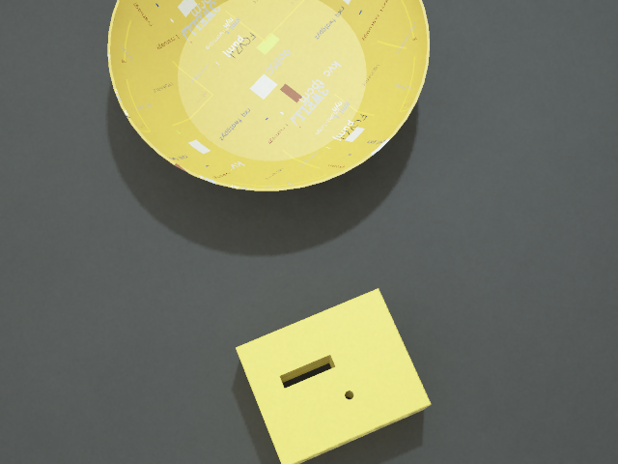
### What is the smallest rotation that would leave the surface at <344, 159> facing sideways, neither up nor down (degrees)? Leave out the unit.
39

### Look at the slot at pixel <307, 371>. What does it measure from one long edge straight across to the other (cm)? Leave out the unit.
0.7

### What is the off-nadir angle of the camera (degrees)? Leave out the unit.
17

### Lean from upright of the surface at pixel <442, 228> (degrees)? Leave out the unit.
90

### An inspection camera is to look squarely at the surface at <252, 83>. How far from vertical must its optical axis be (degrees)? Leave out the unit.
0

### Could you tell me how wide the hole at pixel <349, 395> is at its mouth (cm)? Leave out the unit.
0.4

